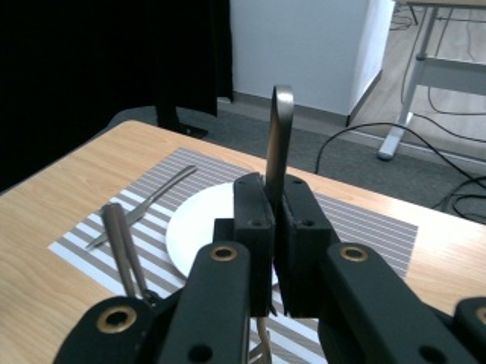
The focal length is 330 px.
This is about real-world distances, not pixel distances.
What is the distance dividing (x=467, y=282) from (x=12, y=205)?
26.99 inches

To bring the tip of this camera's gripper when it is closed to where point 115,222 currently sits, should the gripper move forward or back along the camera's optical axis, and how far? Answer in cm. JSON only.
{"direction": "forward", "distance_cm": 13.1}

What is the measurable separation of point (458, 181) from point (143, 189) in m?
1.451

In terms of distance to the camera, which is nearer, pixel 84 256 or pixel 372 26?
pixel 84 256

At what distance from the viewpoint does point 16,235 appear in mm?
496

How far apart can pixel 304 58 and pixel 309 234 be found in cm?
184.2

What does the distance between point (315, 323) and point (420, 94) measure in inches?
84.25

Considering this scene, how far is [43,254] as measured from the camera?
0.466 metres

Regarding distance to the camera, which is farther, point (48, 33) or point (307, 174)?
point (48, 33)

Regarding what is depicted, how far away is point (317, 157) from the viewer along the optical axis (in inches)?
65.61

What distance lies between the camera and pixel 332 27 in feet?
5.262

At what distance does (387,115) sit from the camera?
191.1 cm

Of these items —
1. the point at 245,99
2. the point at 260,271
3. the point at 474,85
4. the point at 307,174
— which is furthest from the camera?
the point at 245,99

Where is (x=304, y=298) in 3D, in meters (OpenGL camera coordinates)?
(0.015, -0.028, -0.080)

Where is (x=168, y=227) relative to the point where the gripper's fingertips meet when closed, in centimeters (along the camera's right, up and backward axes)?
(-11.3, -6.0, -35.9)

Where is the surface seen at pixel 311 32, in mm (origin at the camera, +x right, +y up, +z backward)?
(348, 756, -1664)

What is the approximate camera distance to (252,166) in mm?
605

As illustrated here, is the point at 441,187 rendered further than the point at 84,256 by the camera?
Yes

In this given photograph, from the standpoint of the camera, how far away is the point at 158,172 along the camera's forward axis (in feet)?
1.987

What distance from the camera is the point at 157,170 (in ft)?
1.997

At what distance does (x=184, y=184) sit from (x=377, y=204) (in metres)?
0.317

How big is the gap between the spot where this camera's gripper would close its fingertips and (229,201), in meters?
0.414

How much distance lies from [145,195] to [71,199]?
0.128m

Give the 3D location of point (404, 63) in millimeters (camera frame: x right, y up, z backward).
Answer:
(1231, 908, -2513)

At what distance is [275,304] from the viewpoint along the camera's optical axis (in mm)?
392

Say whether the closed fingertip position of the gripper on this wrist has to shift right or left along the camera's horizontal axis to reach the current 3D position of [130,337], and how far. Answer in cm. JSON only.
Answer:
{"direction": "left", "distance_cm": 2.6}

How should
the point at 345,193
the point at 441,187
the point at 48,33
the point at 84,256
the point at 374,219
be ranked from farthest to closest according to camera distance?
the point at 441,187 > the point at 48,33 > the point at 345,193 > the point at 374,219 > the point at 84,256
